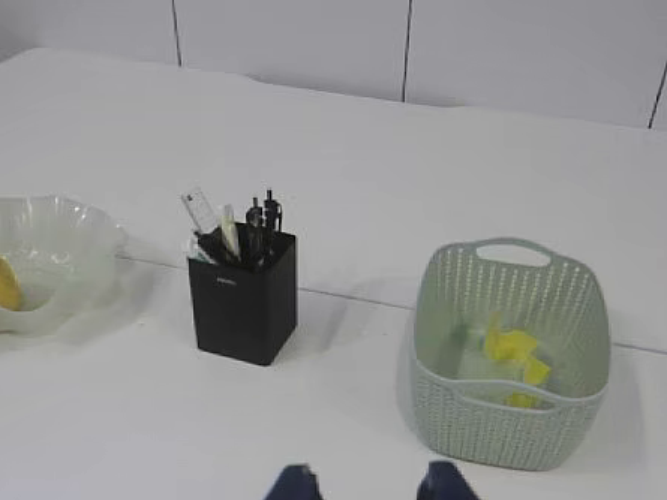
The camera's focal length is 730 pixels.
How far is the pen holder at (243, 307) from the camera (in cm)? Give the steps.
True span ≈ 9.4 cm
Edges: (192, 298), (296, 298)
Apparent span = 296 - 192 = 104 px
Depth = focal length * true span / apparent span = 730 * 9.4 / 104 = 66.0 cm
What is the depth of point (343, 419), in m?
0.621
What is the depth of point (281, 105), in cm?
117.8
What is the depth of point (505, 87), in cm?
117.5
